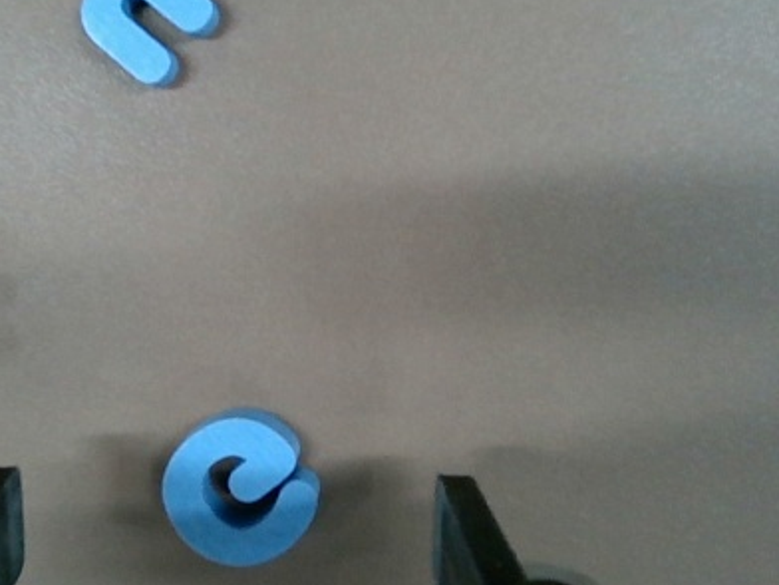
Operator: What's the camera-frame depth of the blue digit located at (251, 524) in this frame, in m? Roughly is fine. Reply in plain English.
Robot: The blue digit located at (251, 524) sits about 0.16 metres away.
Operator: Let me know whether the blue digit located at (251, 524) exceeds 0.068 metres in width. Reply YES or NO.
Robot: NO
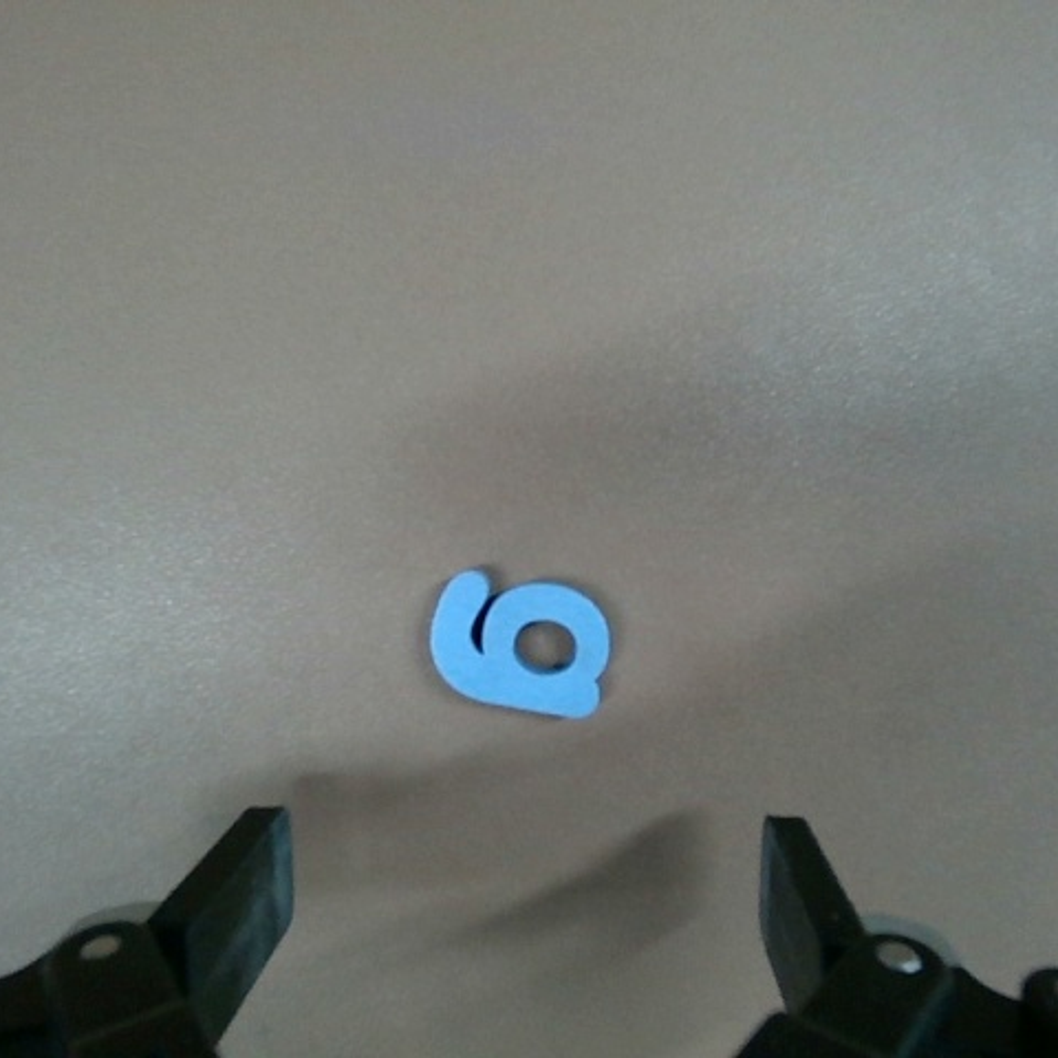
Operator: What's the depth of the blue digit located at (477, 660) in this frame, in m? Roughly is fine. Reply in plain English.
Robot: The blue digit located at (477, 660) sits about 0.16 metres away.
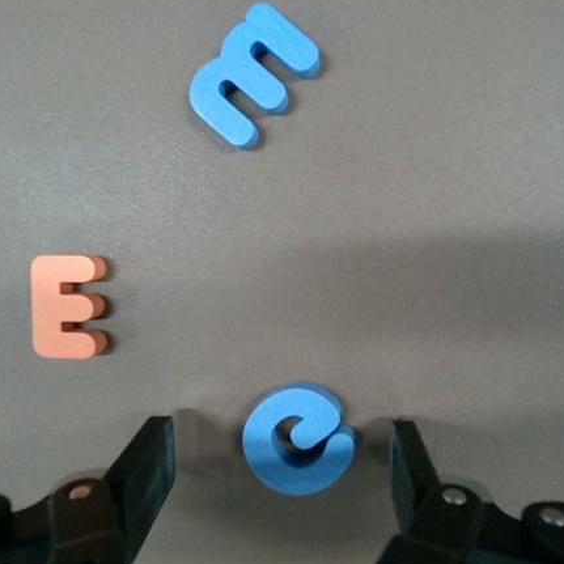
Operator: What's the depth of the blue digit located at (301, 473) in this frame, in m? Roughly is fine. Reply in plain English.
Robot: The blue digit located at (301, 473) sits about 0.15 metres away.
